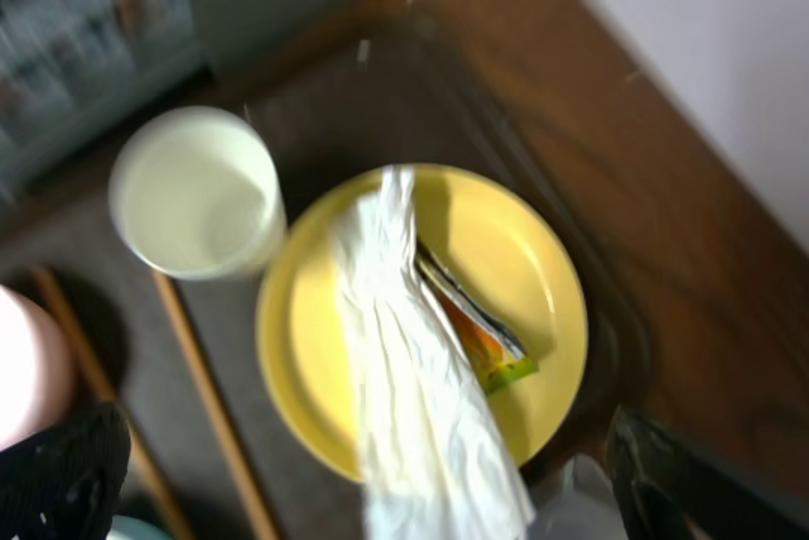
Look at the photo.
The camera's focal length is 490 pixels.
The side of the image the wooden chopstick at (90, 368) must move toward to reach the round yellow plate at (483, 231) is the right.
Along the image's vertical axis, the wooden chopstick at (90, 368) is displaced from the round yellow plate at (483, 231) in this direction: down.
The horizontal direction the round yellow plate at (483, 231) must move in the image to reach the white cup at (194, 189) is left.
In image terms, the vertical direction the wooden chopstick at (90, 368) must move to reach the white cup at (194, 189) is up.
